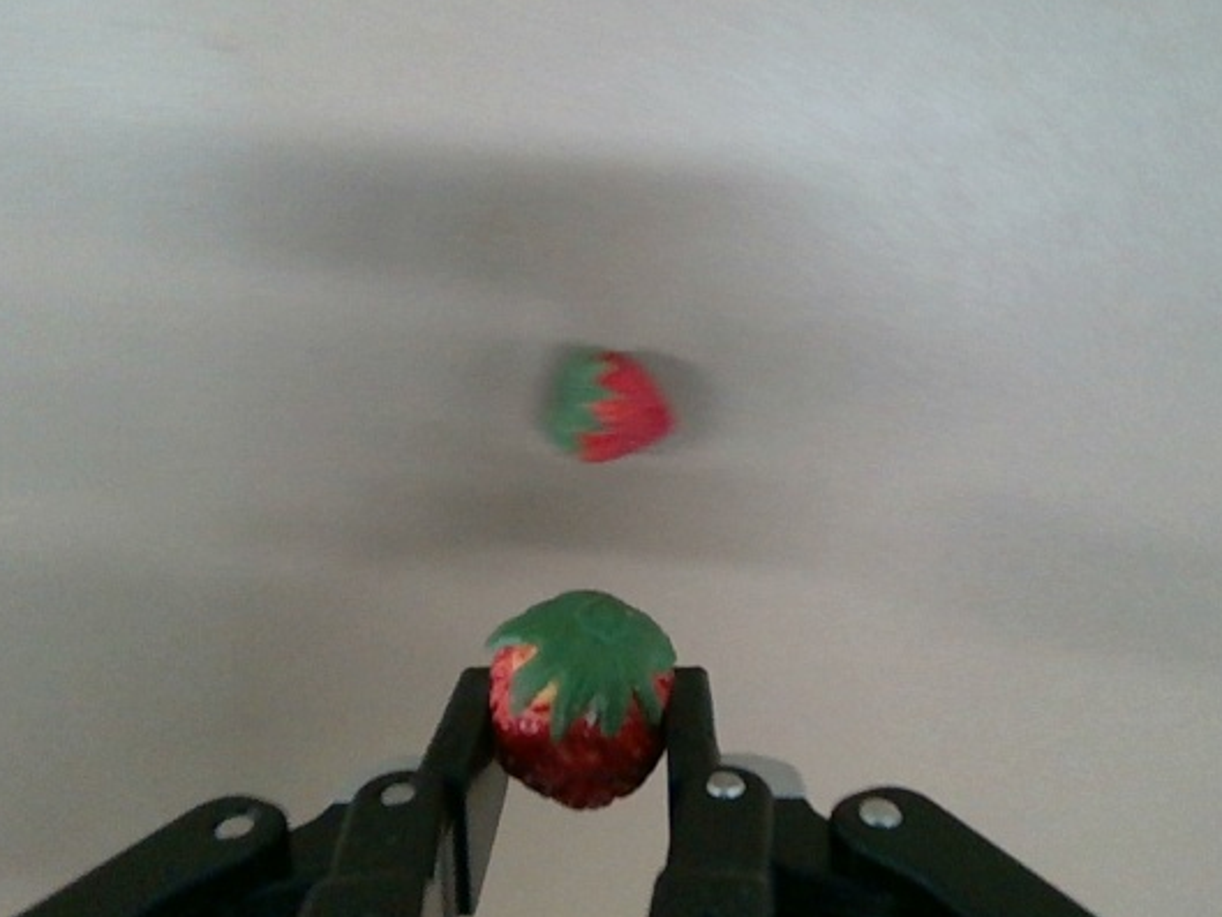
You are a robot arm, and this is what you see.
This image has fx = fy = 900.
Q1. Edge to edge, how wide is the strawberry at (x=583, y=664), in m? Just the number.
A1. 0.027

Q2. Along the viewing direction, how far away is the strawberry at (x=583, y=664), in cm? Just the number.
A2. 13.5

